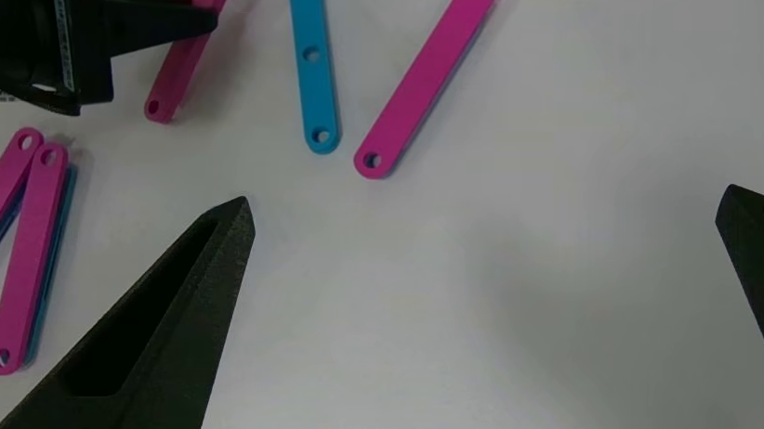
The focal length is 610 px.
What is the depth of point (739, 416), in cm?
26.5
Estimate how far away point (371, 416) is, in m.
0.288
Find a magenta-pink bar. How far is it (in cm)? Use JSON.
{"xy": [48, 168], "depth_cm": 33.7}
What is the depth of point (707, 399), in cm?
26.9
